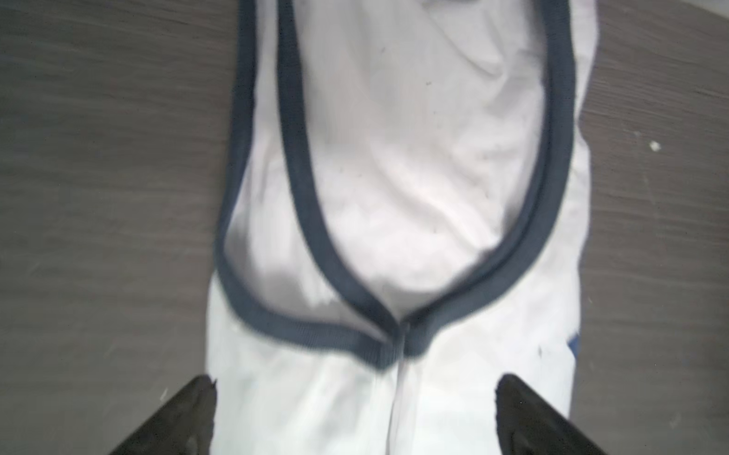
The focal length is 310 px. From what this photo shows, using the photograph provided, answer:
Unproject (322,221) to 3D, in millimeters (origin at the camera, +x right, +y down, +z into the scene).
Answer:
(-25, -3, 178)

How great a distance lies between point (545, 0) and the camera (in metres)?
0.21

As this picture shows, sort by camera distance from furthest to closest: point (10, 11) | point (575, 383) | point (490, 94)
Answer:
point (575, 383) → point (490, 94) → point (10, 11)

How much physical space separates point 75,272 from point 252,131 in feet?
0.37

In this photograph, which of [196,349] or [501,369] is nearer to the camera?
[196,349]

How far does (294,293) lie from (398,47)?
0.495 feet

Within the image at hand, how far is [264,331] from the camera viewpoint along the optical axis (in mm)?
170

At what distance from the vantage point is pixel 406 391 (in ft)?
0.66

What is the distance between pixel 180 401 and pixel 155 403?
116mm

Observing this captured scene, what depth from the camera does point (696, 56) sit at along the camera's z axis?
0.26 meters

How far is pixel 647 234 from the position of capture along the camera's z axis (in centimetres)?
25.5

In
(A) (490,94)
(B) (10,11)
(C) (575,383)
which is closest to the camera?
(B) (10,11)

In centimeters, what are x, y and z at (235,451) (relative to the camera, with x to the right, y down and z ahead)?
(-7.4, 11.9, 17.5)

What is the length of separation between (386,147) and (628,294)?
0.22 m

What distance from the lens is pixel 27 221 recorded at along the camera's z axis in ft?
0.46

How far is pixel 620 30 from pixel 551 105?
0.08 meters

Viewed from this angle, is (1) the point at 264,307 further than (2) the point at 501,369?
No

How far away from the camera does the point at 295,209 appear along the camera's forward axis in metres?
0.17

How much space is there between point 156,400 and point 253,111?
0.16 meters

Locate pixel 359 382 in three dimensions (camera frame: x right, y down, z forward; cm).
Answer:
(-0.4, 8.9, 19.3)

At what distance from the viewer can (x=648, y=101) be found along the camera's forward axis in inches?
9.78

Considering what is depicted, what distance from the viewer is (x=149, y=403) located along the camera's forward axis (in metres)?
0.16

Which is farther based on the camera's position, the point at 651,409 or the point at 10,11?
the point at 651,409
